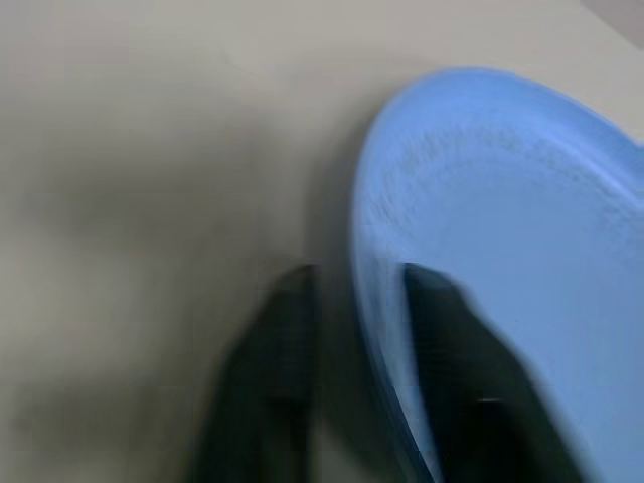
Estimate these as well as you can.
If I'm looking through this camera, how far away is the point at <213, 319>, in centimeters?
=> 10 cm
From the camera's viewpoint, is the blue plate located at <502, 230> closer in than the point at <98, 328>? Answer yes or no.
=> no
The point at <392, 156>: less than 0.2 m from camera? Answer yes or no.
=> yes
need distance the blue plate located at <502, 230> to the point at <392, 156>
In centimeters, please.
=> 5 cm
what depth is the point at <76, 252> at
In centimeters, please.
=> 9 cm
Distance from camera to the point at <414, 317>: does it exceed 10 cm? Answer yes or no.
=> no
